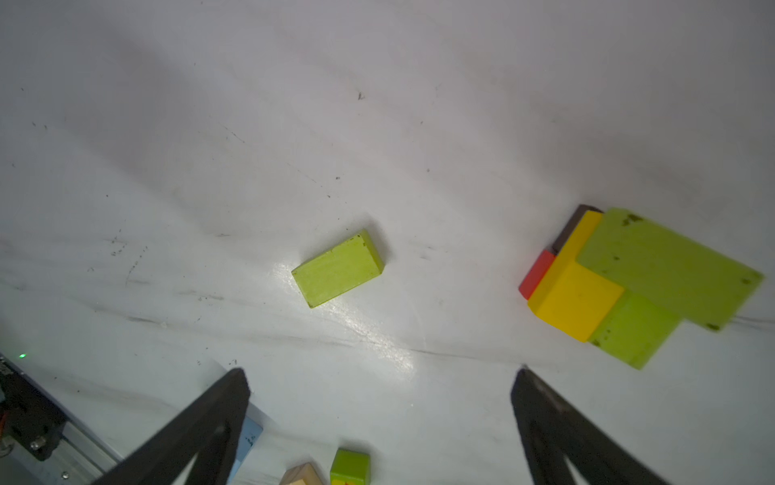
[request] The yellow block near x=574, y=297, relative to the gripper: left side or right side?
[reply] Right!
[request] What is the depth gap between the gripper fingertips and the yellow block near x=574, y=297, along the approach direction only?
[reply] Around 5.2 cm forward.
